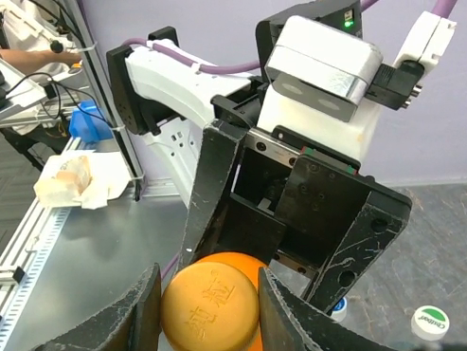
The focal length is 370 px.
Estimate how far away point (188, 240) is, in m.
0.212
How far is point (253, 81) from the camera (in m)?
0.349
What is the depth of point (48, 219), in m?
0.914
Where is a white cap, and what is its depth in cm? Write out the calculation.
Location: (429, 320)
Edge pixels: (422, 338), (437, 308)
Size in pixels = sqrt((437 - 422)^2 + (338 - 308)^2) = 34 px
Real size ≈ 3.4 cm
Distance = focal length * real size / size in pixels = 370 * 3.4 / 34 = 37.0 cm
